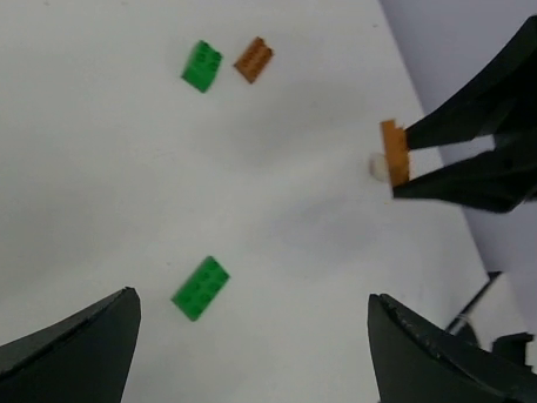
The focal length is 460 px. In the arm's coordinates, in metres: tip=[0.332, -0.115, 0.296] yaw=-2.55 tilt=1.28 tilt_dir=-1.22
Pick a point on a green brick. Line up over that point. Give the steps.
Green brick: pixel (196, 294)
Going straight down, the gripper lands at: (43, 352)
Gap right in the picture: about 0.132 m
Gap up in the picture: about 0.066 m
Picture right, in the arm's axes = (cos(yaw), sin(yaw)) = (cos(-2.55), sin(-2.55)) = (-0.830, -0.558)
Picture up, in the arm's axes = (-sin(yaw), cos(yaw)) = (0.558, -0.830)
Move = gap right * picture right + gap up * picture up = 0.132 * (-0.830, -0.558) + 0.066 * (0.558, -0.830) = (-0.073, -0.128) m
New position = tip + move = (0.332, -0.115) + (-0.073, -0.128) = (0.259, -0.243) m
Distance to move = sqrt((-0.073)^2 + (-0.128)^2) = 0.147 m
Lined up before the move (within 0.02 m)? 0.147 >= 0.02, so no
